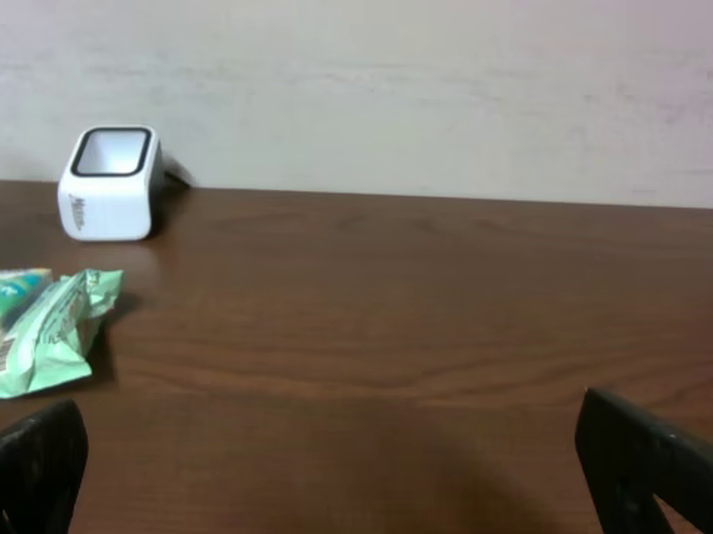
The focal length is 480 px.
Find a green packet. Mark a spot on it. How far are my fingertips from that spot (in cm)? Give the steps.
Where the fingertips would meet: at (321, 441), depth ≈ 9.5 cm
Green packet: at (37, 358), depth ≈ 29.8 cm
Forward = object depth - fingertip depth = 29.8 - 9.5 = 20.3 cm
Right of the fingertips ≈ -17.7 cm
Down from the fingertips ≈ 2.3 cm
Distance = √(forward² + right² + down²) = √(20.3² + (-17.7)² + 2.3²) = 27.0 cm
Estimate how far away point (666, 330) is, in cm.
38.8
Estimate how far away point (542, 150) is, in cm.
57.9
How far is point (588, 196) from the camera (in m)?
0.61
